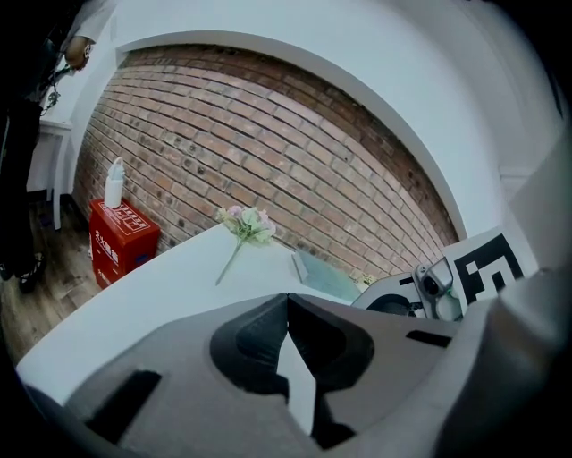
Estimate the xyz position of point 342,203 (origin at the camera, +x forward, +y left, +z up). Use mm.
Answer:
(526, -232, 102)

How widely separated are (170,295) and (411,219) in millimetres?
935

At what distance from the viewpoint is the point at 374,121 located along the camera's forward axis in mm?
451

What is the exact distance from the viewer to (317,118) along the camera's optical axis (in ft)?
1.456

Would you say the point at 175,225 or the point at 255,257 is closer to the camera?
the point at 255,257

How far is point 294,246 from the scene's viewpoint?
55.0 centimetres

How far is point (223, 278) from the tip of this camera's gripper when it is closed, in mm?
153

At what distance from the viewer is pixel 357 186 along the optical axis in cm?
51.4

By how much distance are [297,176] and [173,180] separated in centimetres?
51.7

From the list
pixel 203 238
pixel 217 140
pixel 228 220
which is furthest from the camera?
pixel 217 140

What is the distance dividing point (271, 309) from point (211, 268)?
174 millimetres

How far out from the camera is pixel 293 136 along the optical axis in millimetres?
457

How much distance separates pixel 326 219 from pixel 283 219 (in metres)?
0.175

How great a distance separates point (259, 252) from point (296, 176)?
312mm

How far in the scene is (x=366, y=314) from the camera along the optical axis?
0.062 meters

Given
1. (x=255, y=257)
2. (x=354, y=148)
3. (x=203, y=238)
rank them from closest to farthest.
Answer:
(x=203, y=238), (x=255, y=257), (x=354, y=148)

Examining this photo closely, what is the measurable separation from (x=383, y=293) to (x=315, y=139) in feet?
1.779

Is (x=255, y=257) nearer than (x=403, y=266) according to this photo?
Yes

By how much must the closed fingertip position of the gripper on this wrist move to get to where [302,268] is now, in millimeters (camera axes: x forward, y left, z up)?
(260, -38, -61)

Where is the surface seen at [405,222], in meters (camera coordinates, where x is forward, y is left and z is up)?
(0.569, -0.620, 0.031)

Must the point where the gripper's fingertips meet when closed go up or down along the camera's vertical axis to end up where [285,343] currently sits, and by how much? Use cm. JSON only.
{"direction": "down", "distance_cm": 11.0}

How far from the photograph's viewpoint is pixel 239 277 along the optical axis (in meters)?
0.233

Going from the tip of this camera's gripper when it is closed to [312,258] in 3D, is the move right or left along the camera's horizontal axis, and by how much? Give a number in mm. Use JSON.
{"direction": "right", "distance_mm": 86}

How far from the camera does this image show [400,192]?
53.3 cm

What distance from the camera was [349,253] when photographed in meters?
0.577

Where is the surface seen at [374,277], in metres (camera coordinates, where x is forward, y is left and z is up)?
(0.623, -0.475, -0.265)

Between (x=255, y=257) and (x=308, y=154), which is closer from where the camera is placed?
(x=255, y=257)
